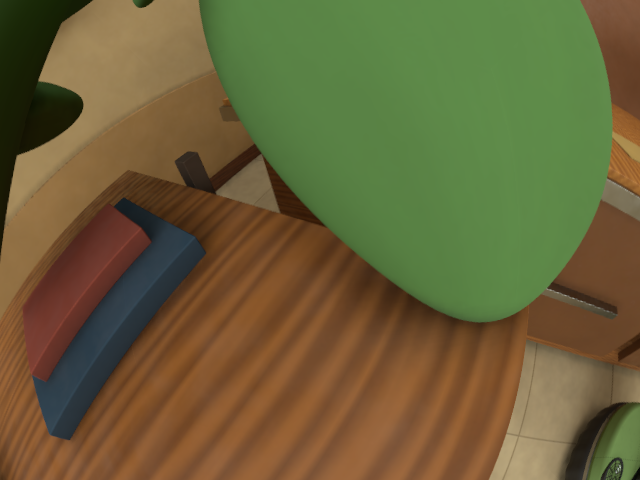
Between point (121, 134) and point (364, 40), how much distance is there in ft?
5.293

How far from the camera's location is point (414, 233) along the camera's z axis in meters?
0.115

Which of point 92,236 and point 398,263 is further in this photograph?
point 92,236

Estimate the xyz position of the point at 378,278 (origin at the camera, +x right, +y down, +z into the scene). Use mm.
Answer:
(47, 31, 199)

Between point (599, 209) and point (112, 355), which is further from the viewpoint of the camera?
point (599, 209)

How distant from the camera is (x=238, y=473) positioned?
0.355 ft

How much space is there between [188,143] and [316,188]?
1.773 m

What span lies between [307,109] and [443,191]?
7.1 cm

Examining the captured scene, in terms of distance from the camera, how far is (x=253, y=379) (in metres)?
0.155

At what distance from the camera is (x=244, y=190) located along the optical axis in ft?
5.902

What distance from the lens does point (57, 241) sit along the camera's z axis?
1.096 feet

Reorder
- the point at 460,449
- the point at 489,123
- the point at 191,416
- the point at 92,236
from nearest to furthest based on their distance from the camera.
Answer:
the point at 489,123
the point at 460,449
the point at 191,416
the point at 92,236

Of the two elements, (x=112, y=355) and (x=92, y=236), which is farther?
(x=92, y=236)

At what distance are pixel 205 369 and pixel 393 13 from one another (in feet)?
0.792

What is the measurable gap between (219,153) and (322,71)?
77.03 inches

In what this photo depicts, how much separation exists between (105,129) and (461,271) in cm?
174.1

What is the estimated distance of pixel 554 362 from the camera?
684mm

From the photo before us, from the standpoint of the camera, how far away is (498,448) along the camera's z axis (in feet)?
0.307

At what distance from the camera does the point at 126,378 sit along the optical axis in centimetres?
15.5

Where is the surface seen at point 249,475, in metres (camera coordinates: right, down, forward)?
(-0.045, 0.151, 0.107)

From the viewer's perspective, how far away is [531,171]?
0.081 m

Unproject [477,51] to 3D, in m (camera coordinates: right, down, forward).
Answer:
(0.063, -0.075, 0.067)

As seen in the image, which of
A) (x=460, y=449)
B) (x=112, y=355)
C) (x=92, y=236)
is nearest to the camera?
(x=460, y=449)
